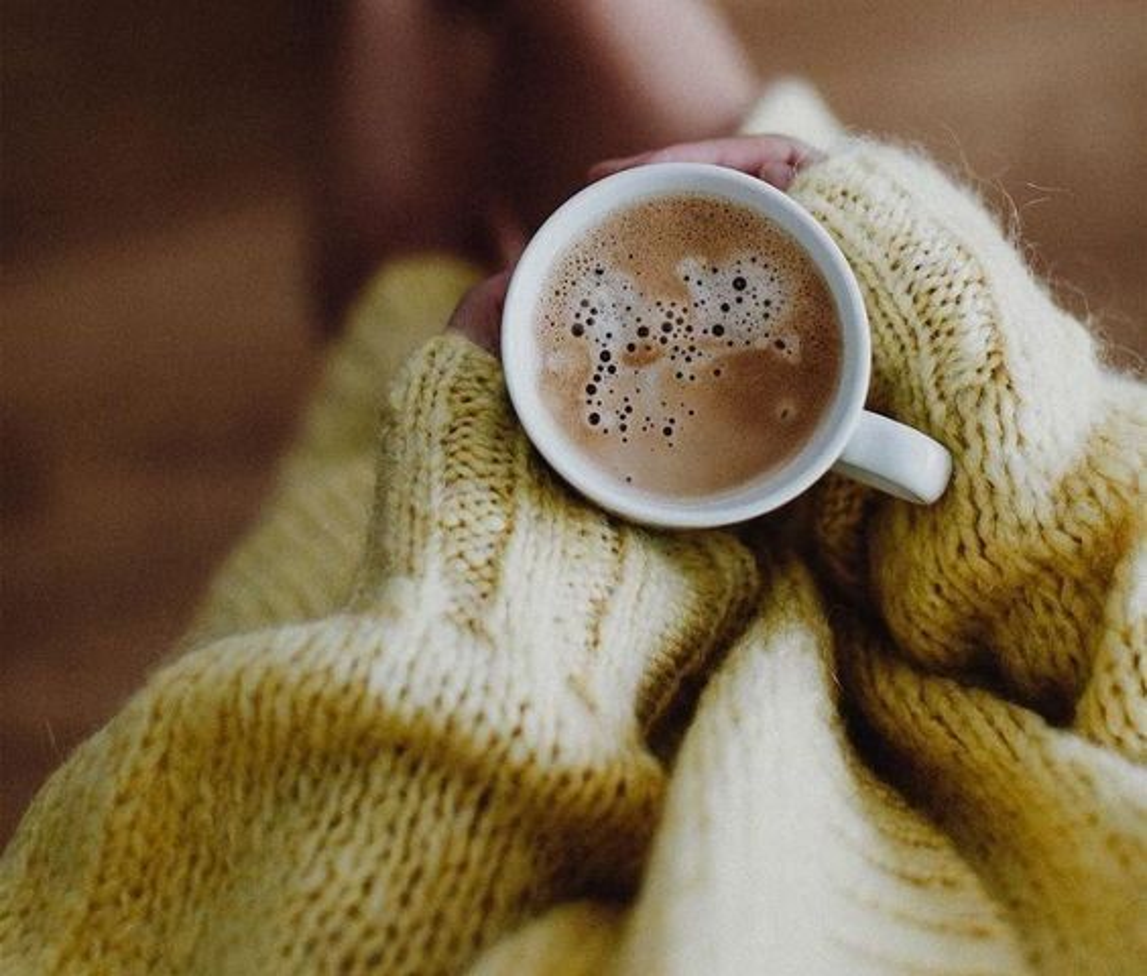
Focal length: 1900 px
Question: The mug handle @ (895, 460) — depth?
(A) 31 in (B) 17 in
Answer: B

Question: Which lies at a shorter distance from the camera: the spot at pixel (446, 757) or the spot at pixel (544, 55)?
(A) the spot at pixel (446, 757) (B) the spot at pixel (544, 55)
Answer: A

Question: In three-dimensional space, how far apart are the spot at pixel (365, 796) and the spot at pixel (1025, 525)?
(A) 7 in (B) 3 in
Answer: A

